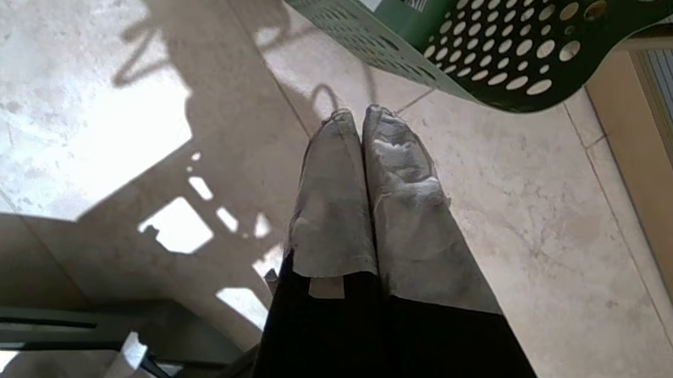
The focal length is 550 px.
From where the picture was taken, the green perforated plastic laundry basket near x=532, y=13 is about 51 cm away.
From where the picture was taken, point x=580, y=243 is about 86 cm away.
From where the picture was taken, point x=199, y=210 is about 69 cm away.
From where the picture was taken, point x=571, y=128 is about 82 cm away.
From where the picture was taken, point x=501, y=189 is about 80 cm away.
